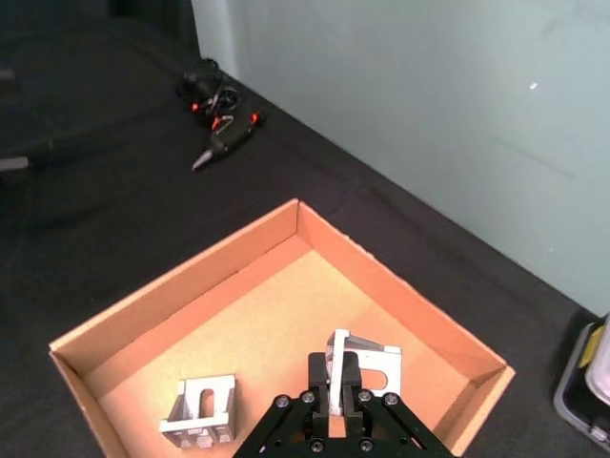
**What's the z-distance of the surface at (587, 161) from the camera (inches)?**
Around 19.3 inches.

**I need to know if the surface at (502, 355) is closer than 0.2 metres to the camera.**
no

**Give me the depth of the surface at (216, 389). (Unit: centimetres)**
Maybe 23.7 centimetres.

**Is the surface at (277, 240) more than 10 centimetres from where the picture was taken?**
yes

